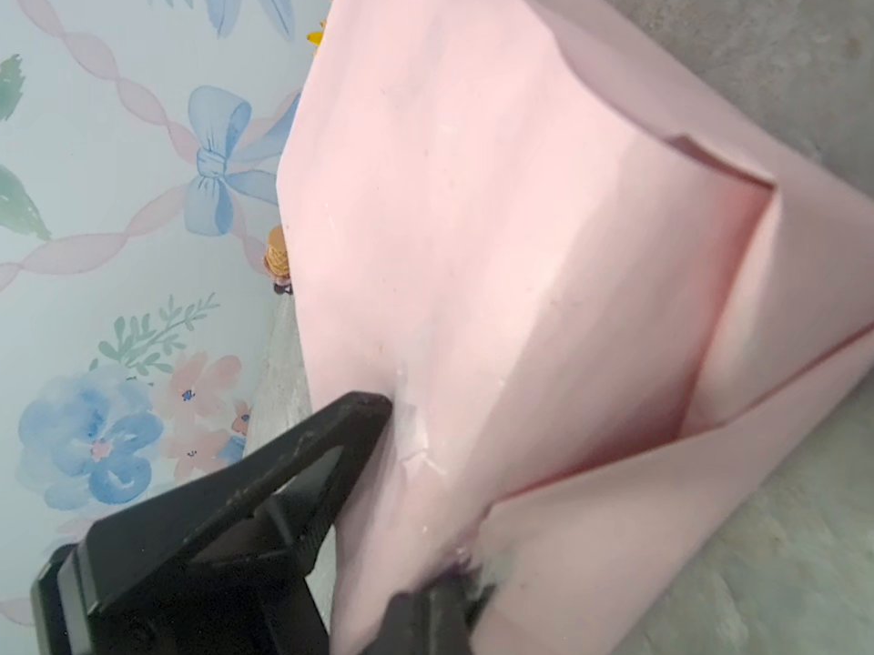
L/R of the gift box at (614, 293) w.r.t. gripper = Right
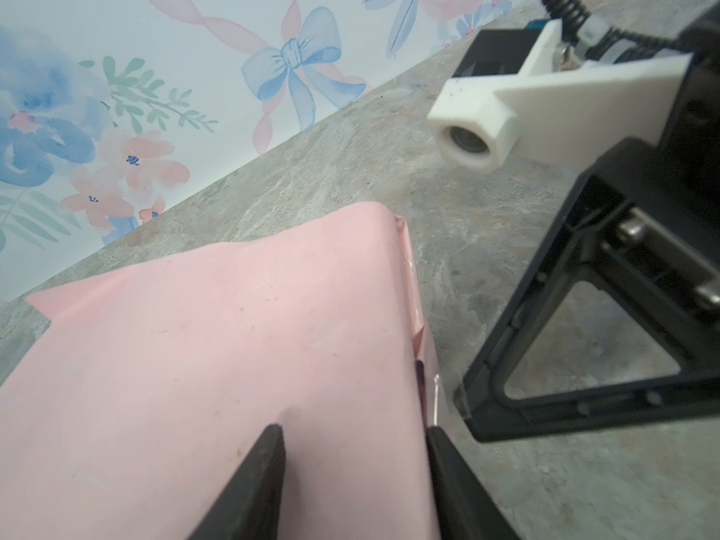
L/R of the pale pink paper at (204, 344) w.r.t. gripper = Left
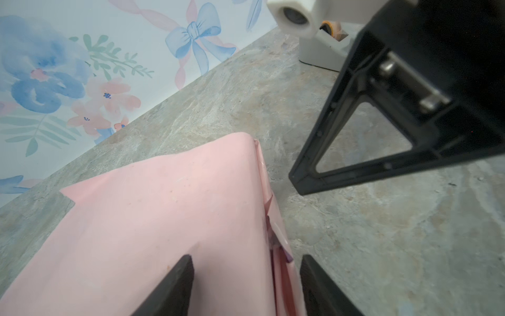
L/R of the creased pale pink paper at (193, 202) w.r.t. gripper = Left
